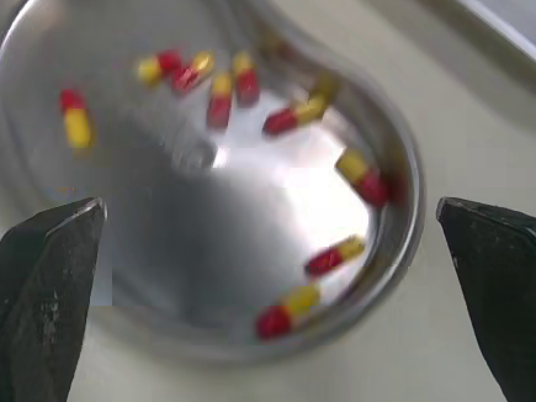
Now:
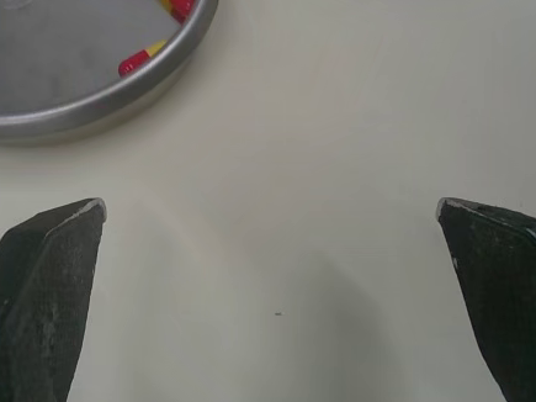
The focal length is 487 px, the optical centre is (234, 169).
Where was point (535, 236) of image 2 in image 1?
on the gripper
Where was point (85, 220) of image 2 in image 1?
on the gripper
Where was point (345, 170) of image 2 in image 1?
hidden
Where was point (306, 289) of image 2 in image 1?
out of view
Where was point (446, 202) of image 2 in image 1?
on the gripper
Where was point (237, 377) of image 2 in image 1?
out of view
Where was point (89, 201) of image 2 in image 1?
on the gripper
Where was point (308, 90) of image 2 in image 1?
hidden
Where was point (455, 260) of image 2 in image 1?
on the gripper
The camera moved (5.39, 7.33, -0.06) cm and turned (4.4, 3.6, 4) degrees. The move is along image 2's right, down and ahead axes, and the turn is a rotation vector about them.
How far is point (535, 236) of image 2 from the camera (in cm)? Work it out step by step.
In image 1: it moves with the camera, so can't triangulate
Depth by eye ~ 7.4 cm
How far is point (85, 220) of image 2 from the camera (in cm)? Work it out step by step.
In image 1: it moves with the camera, so can't triangulate
Depth by eye ~ 9.1 cm
